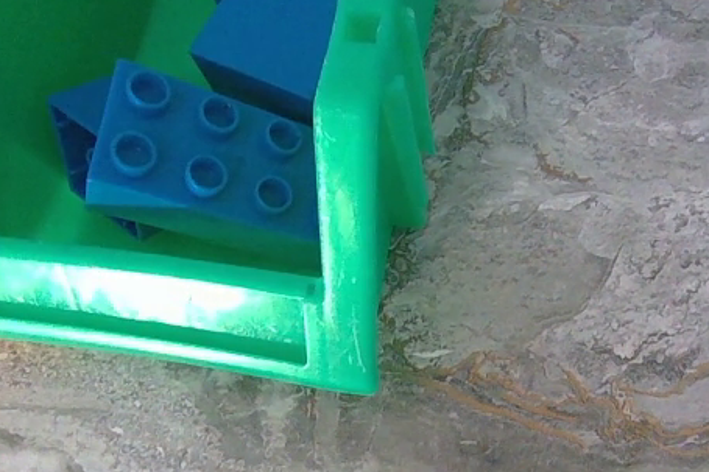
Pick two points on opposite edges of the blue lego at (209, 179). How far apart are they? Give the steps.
Physical size ~ 3.5 cm
Edges: (195, 235), (231, 98)
Apparent size = sqrt((231 - 195)**2 + (235 - 98)**2) = 142 px
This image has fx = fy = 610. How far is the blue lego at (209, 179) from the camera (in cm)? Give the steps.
Distance = focal length * physical size / apparent size = 610 * 3.5 / 142 = 15.0 cm
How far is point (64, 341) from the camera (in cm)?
15.2
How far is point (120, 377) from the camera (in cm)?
18.1
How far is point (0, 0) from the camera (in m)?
0.15
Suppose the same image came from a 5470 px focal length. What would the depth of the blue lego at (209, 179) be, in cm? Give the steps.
Distance = focal length * physical size / apparent size = 5470 * 3.5 / 142 = 134.8 cm
